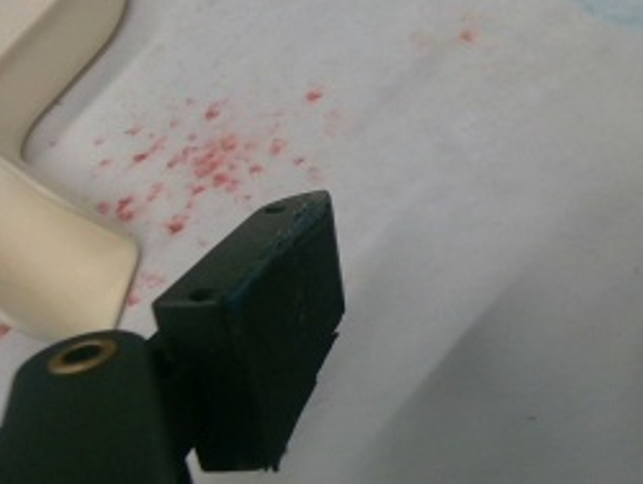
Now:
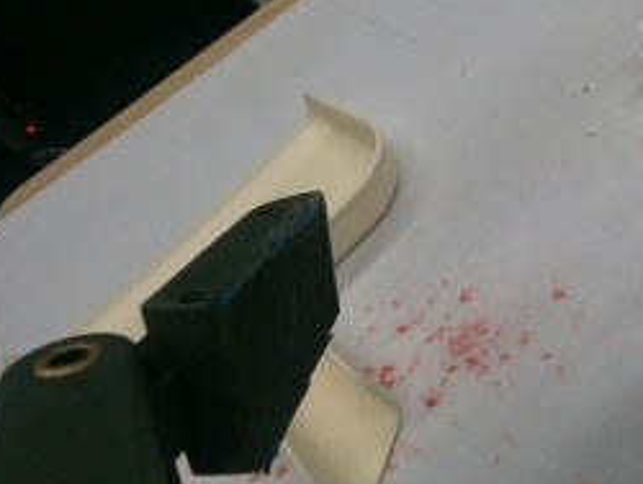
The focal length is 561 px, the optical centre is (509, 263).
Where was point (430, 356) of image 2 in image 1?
[174, 181]
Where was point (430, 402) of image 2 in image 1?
[174, 228]
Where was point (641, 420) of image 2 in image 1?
[395, 208]
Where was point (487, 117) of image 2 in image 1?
out of view
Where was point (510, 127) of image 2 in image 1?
out of view
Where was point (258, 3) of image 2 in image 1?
out of view
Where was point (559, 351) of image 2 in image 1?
[313, 154]
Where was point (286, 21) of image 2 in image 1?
out of view
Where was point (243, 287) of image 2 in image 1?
on the gripper
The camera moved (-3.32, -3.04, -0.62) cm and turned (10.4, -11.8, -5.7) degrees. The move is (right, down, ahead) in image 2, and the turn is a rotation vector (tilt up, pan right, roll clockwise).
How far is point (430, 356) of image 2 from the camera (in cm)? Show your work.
Same point in image 1: (174, 181)
Lens distortion: small
Without the rotation = (174, 181) rotated by (-10.4, 11.8, 5.7) degrees = (322, 262)
Shift in x = 322 - 430 = -108 px
Pixels from centre = 322 - 509 = -187 px
Depth = (focal length · move right - pixels from centre · move ahead) / shift = (561 · (-3.32) - (-187) · (-0.62)) / (-108) = (-1862.52 - 115.94) / (-108) = -1978.46 / (-108) = 18.3 cm
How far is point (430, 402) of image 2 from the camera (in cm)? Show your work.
Same point in image 1: (174, 228)
Lens distortion: small
Without the rotation = (174, 228) rotated by (-10.4, 11.8, 5.7) degrees = (315, 304)
Shift in x = 315 - 430 = -115 px
Pixels from centre = 315 - 509 = -194 px
Depth = (focal length · move right - pixels from centre · move ahead) / shift = (561 · (-3.32) - (-194) · (-0.62)) / (-115) = (-1862.52 - 120.28) / (-115) = -1982.8 / (-115) = 17.2 cm
